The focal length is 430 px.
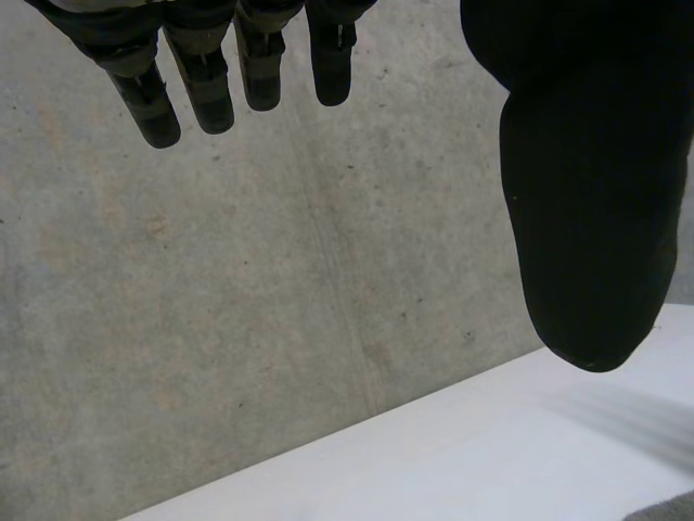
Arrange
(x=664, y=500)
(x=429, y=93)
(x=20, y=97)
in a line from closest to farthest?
(x=664, y=500) < (x=20, y=97) < (x=429, y=93)

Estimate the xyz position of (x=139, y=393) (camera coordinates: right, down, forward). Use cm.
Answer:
(-31.8, 19.7, 64.4)

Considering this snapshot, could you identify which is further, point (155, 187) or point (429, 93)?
point (429, 93)

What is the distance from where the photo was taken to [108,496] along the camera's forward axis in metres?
0.634

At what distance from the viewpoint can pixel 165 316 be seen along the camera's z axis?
65.3 cm

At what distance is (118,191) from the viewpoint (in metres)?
0.634

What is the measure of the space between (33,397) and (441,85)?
828 mm

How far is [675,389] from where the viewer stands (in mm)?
603

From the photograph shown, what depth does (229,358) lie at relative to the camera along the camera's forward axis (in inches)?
26.72

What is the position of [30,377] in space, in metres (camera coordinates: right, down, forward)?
(-0.456, 0.163, 0.607)

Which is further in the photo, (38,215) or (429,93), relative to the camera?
(429,93)

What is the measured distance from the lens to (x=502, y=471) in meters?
0.509

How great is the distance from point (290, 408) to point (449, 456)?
0.271 meters

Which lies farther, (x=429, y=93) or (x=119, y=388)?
(x=429, y=93)

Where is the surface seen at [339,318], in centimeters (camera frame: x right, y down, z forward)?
(-1.4, 9.3, 72.6)

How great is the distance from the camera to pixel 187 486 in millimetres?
661

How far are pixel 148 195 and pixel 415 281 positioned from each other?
0.461 metres

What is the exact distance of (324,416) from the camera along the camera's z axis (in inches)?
28.33

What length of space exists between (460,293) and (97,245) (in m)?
0.606

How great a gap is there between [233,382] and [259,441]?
10.7 cm

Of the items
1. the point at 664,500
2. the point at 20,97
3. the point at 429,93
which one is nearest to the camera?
the point at 664,500

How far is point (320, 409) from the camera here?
717 millimetres

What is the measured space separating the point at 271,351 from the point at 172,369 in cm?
15.3
